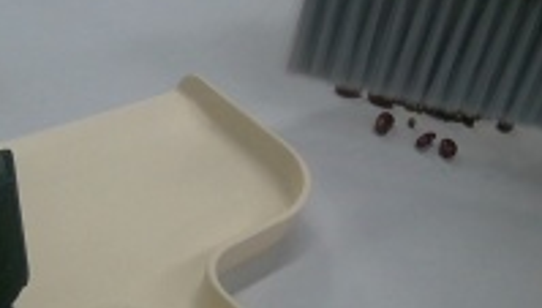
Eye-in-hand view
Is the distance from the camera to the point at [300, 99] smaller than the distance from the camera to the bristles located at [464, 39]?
no

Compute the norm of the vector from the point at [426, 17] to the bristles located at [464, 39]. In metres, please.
~0.021 metres

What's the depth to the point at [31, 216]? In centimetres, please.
It's roughly 21.0 centimetres from the lens.

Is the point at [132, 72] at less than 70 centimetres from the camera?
yes

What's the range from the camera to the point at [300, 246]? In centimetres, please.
It's roughly 23.3 centimetres from the lens.

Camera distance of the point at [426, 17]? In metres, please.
Roughly 0.257 metres from the viewpoint.

